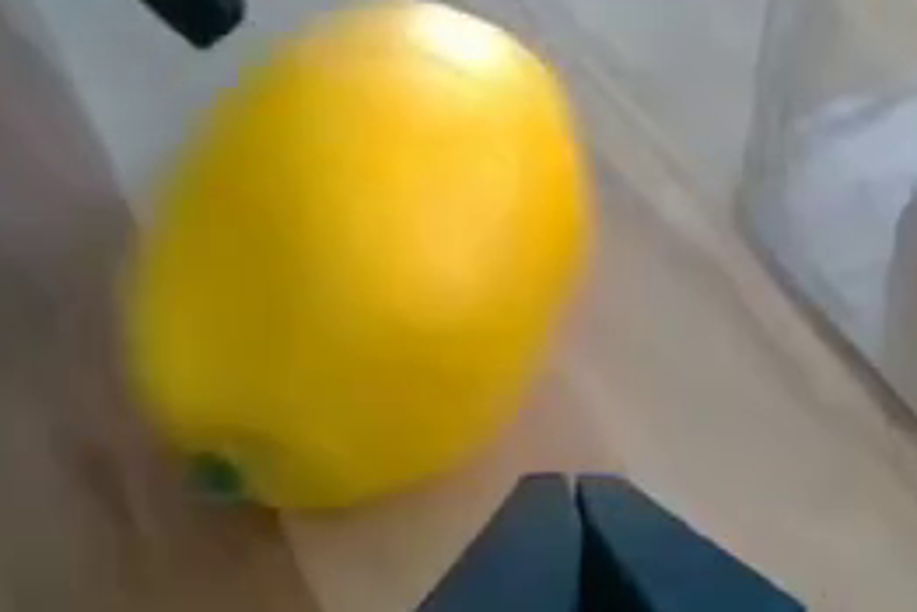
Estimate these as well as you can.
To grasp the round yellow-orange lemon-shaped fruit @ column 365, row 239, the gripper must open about 4.7 cm.
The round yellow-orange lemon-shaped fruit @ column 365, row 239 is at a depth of 11.8 cm.
